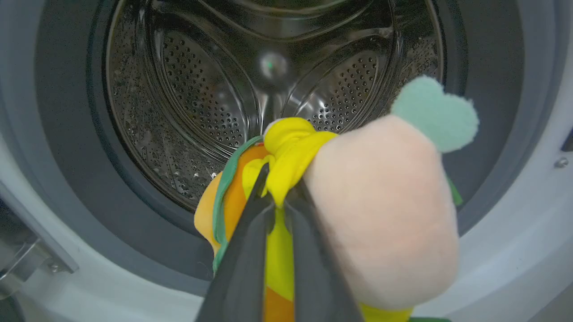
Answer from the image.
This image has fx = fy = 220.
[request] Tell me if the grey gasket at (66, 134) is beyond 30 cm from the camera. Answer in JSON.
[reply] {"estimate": false}
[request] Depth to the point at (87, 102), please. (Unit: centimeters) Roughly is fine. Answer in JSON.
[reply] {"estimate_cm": 16}
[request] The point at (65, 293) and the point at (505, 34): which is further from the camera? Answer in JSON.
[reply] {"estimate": "point at (65, 293)"}
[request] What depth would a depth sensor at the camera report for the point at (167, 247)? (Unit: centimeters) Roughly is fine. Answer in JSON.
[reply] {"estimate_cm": 21}
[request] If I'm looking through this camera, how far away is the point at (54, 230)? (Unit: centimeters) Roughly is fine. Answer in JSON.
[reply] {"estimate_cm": 16}
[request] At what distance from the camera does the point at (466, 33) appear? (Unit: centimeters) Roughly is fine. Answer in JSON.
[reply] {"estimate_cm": 13}
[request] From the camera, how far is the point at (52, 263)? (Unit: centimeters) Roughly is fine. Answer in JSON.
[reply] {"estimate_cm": 18}
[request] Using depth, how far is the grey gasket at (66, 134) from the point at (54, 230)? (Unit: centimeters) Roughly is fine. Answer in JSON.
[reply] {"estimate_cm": 8}
